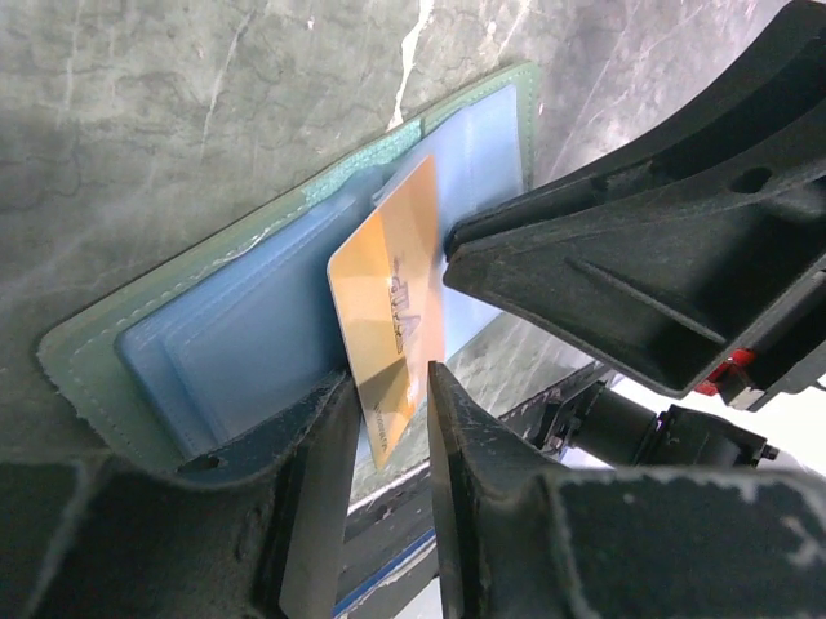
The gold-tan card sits three centimetres from the gripper's fingertips.
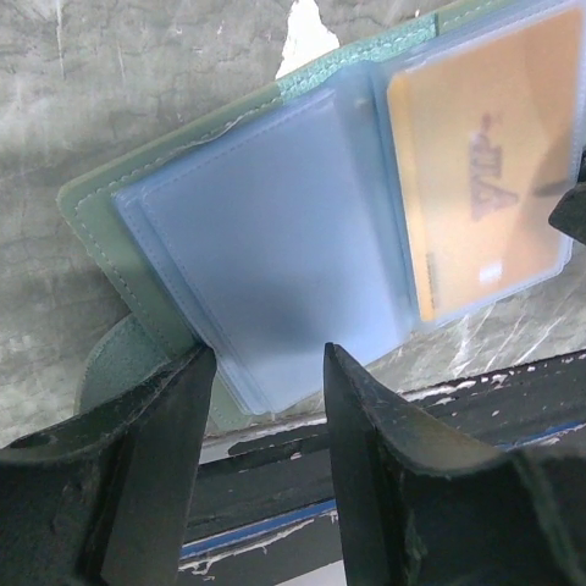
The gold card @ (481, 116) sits nine centimetres from the gripper's fingertips.
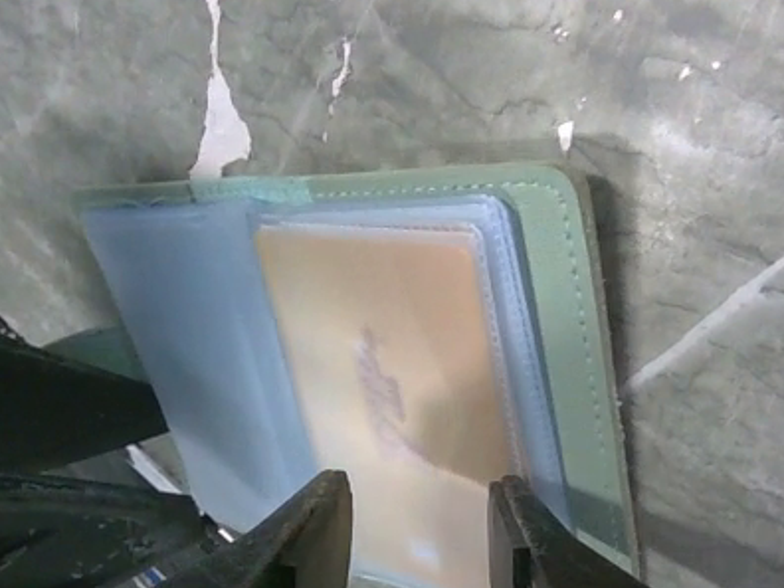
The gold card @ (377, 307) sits four centimetres from the gripper's fingertips.
